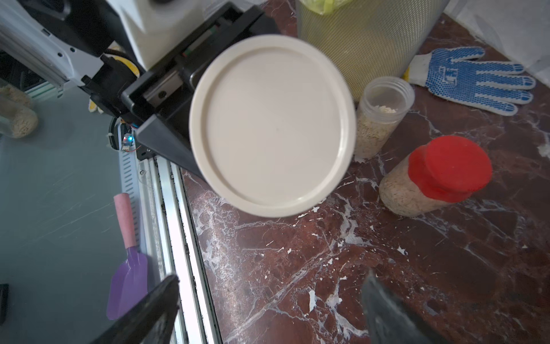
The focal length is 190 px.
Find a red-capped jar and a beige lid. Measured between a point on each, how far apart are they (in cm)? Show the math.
Red-capped jar: pixel (445, 170), depth: about 21.2 cm
Beige lid: pixel (272, 116), depth: about 9.5 cm
Difference across the image: about 19.5 cm
Depth difference = 21.2 - 9.5 = 11.7 cm
Straight-line distance = sqrt(difference across the image^2 + depth difference^2) = sqrt(19.5^2 + 11.7^2) = 22.7 cm
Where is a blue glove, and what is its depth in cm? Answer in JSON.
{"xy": [482, 85], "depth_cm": 37.6}
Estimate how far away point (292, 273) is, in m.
0.32
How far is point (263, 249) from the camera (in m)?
0.34
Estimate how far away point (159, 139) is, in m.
0.12
